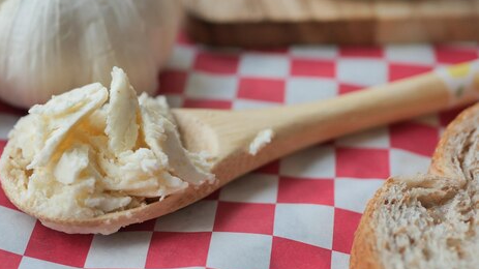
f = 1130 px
For the garlic butter on spoon seen at <97, 156>, the width is 50 millimetres.
